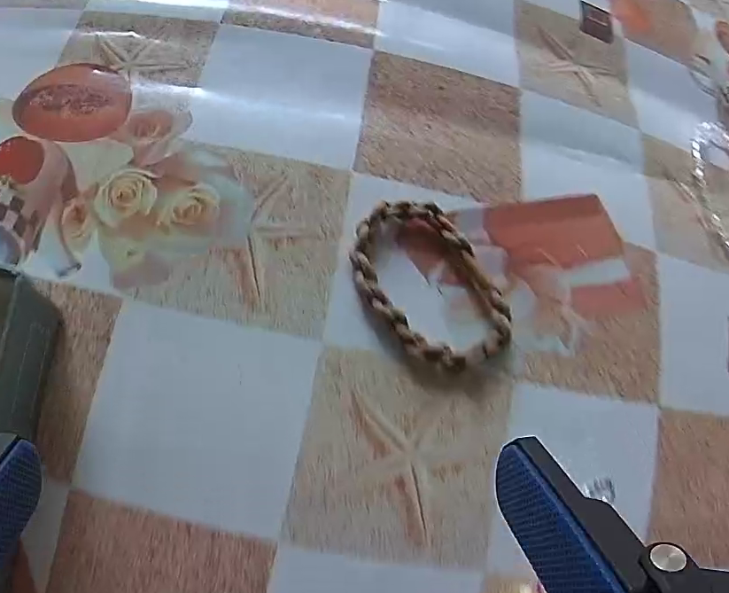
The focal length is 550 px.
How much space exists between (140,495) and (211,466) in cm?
2.4

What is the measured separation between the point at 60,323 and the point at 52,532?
2.73 inches

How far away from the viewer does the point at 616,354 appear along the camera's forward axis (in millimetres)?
192

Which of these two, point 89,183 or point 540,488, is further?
point 89,183

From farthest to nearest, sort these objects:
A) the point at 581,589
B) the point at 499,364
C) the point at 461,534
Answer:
1. the point at 499,364
2. the point at 461,534
3. the point at 581,589

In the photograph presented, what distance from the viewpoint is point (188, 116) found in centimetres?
19.2

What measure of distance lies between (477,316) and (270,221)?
3.09 inches

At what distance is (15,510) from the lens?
0.083 meters

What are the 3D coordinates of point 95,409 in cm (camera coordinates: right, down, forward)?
(-8.3, 3.6, 15.3)

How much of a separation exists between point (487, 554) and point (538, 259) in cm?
10.6

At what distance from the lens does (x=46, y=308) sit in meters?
0.144

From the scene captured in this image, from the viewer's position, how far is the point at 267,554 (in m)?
0.149

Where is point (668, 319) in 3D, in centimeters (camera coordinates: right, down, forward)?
(12.7, 1.0, 20.2)

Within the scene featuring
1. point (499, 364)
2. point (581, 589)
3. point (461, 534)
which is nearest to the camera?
point (581, 589)

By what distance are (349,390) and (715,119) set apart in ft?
0.830

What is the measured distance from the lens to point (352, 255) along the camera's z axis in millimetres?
181

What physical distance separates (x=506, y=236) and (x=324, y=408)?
3.61 inches

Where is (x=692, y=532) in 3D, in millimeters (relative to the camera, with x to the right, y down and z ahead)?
(135, 92, 175)

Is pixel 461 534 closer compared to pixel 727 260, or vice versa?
pixel 461 534

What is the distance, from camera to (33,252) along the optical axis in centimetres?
16.5

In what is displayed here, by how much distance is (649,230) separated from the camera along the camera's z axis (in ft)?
0.703

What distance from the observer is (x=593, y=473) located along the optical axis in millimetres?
176

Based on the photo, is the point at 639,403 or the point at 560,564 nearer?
the point at 560,564
